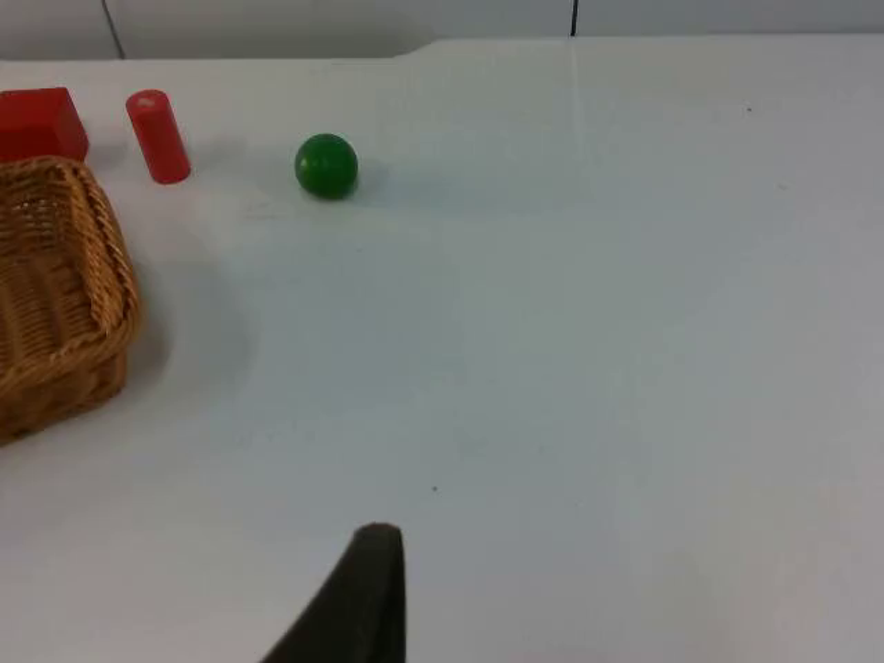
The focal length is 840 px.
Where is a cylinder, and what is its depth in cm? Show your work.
Pixel: (159, 136)
Opposite edges: (143, 89), (173, 183)
Size in pixels = √((173 - 143)² + (183 - 89)²) = 99 px
Real size ≈ 6.7 cm
Depth = focal length × real size / size in pixels = 840 × 6.7 / 99 = 56.8 cm
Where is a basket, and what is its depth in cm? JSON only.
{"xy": [55, 290], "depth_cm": 51.4}
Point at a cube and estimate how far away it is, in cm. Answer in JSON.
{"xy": [40, 123], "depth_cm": 57.4}
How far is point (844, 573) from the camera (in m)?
0.406
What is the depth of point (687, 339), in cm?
50.6
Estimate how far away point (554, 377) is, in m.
0.489
